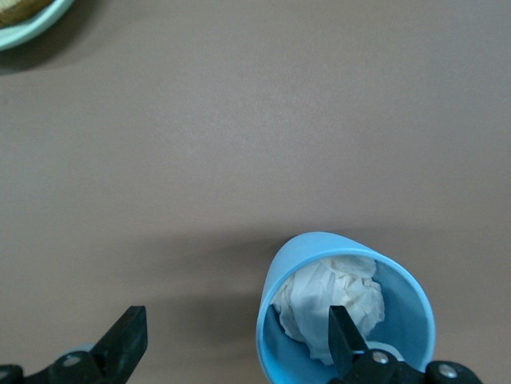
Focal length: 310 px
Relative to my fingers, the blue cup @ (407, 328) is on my right.
